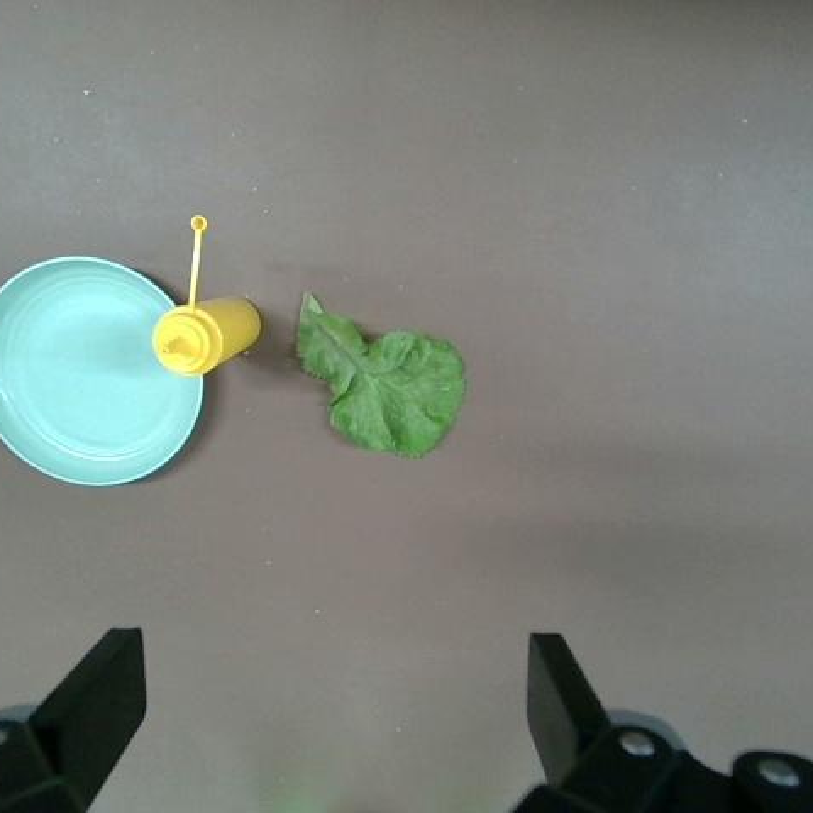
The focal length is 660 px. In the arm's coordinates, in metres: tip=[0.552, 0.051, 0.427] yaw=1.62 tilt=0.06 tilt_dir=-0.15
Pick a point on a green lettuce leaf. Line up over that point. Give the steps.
Green lettuce leaf: at (398, 385)
Spot straight below the gripper: (373, 394)
Offset right in the image ≈ 0.022 m
Offset up in the image ≈ 0.008 m
Image right, in the arm's axes = (cos(yaw), sin(yaw)) = (cos(1.62), sin(1.62)) = (-0.049, 0.999)
Image up, in the arm's axes = (-sin(yaw), cos(yaw)) = (-0.999, -0.049)
Move = offset right · image right + offset up · image up = 0.022 · (-0.049, 0.999) + 0.008 · (-0.999, -0.049) = (-0.009, 0.022) m
Goal = tip + move = (0.552, 0.051) + (-0.009, 0.022) = (0.543, 0.073) m
Length of the move = √((-0.009)² + 0.022²) = 0.024 m
Lined up before the move (within 0.02 m)? 0.024 ≥ 0.02, so no
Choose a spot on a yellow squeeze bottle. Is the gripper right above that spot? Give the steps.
Yellow squeeze bottle: at (195, 337)
Spot straight below the gripper: (373, 394)
Offset right in the image ≈ -0.111 m
Offset up in the image ≈ 0.061 m
Image right, in the arm's axes = (cos(yaw), sin(yaw)) = (cos(1.62), sin(1.62)) = (-0.049, 0.999)
Image up, in the arm's axes = (-sin(yaw), cos(yaw)) = (-0.999, -0.049)
Move = offset right · image right + offset up · image up = -0.111 · (-0.049, 0.999) + 0.061 · (-0.999, -0.049) = (-0.056, -0.114) m
Goal = tip + move = (0.552, 0.051) + (-0.056, -0.114) = (0.496, -0.063) m
Length of the move = √((-0.056)² + (-0.114)²) = 0.127 m
Lined up (within 0.02 m)? 0.127 ≥ 0.02, so no
